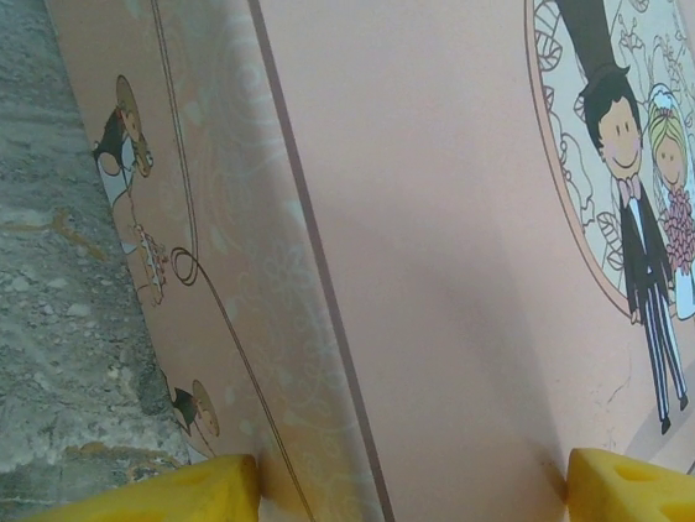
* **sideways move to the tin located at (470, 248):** Right 0.01 meters
